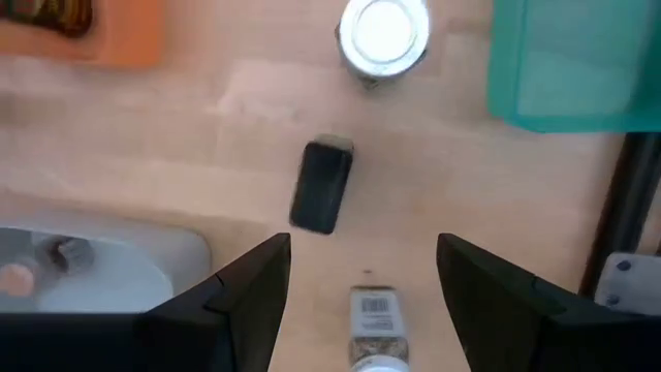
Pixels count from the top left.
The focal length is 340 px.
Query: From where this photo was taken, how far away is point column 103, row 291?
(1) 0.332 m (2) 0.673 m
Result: (1) 0.332 m
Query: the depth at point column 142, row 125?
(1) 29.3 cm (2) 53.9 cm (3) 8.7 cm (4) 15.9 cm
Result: (1) 29.3 cm
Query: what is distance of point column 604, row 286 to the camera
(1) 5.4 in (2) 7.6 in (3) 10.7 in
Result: (3) 10.7 in
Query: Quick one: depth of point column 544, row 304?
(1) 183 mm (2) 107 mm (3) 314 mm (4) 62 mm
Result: (4) 62 mm
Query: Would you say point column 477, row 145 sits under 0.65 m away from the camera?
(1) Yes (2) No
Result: (1) Yes
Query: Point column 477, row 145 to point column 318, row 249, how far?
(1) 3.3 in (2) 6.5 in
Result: (2) 6.5 in
